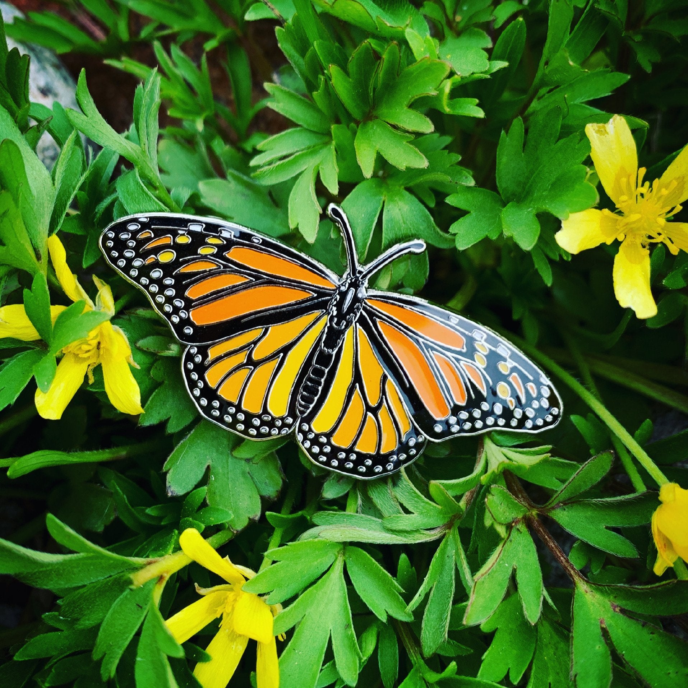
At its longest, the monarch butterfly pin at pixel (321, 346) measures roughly 53 mm.
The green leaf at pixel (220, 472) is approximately 12 mm in width.
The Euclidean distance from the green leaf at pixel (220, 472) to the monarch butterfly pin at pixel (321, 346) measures 18 mm.
